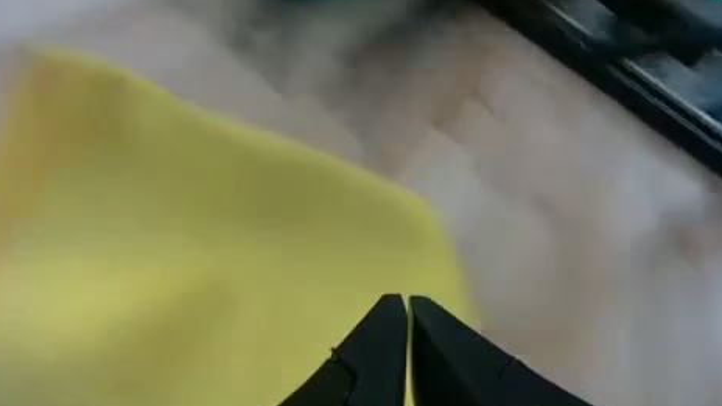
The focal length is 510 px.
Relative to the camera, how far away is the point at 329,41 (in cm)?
36.6

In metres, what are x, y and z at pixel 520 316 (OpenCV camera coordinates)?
(0.085, 0.061, 0.266)

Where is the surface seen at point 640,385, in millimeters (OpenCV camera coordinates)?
(155, 101, 274)

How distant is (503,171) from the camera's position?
0.36m

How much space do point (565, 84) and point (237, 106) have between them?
38.4 centimetres

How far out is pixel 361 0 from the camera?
0.43 meters

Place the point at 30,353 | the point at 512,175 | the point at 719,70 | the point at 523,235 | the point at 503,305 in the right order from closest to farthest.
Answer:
the point at 30,353, the point at 503,305, the point at 523,235, the point at 512,175, the point at 719,70

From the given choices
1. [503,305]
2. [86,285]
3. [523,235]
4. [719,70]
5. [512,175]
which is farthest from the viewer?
[719,70]

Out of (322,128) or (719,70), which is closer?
(322,128)

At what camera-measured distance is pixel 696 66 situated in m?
0.54

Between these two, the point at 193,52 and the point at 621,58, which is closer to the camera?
the point at 193,52

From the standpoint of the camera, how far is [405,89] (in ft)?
1.22

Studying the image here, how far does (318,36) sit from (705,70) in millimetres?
439

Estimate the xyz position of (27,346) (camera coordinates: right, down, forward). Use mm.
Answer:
(-99, 43, 146)

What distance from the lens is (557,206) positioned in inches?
14.29

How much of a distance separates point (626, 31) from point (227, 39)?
0.43 m

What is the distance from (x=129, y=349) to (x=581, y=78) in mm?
546

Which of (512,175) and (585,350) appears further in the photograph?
(512,175)

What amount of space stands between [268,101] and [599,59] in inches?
16.34

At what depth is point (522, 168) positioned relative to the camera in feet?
1.23

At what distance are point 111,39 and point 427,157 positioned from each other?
0.19 meters

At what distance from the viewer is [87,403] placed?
5.67 inches

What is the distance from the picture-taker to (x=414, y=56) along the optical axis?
16.26 inches
